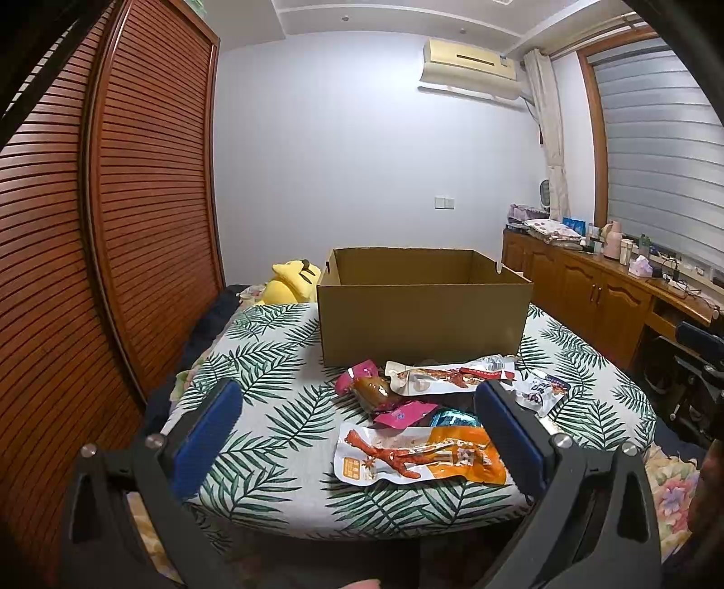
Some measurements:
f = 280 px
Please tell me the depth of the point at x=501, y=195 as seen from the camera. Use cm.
Approximately 209.3 centimetres
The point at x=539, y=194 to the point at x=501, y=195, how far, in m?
Approximately 0.460 metres
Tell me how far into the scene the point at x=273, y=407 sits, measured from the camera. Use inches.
Approximately 12.1 inches
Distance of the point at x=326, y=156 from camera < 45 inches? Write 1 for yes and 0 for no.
0
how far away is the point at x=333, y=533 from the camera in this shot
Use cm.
Approximately 17.4 centimetres
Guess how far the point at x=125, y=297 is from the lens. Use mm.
Approximately 560 millimetres
